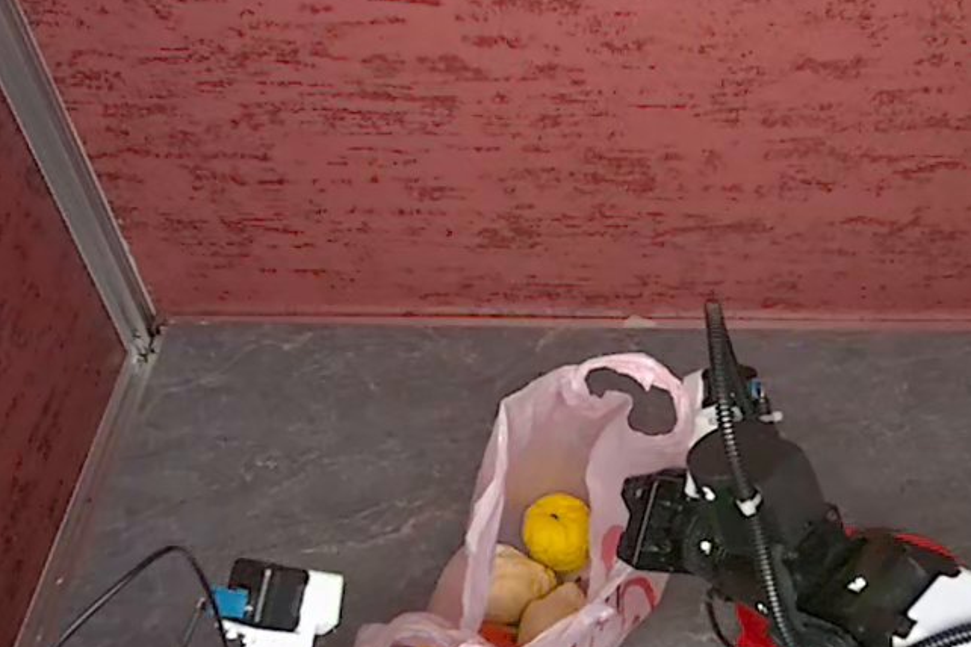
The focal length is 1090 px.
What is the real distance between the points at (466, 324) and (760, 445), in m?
0.69
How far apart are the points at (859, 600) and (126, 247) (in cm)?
94.1
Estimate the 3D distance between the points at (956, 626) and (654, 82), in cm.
64.8
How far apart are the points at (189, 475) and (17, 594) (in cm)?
18.9
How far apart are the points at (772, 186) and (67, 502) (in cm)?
80.1
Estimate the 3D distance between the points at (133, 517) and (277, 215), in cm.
34.5
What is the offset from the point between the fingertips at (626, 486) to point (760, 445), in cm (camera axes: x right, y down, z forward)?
7.4, -3.4, -20.1
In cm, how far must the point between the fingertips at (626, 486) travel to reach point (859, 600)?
26.5
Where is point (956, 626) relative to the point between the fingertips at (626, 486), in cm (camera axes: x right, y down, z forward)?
16.5, 5.7, -27.4
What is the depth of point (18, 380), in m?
1.03
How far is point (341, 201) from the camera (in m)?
1.14
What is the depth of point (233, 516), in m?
1.08
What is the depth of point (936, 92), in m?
1.04
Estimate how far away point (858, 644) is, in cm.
60.1
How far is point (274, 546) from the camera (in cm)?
105.4
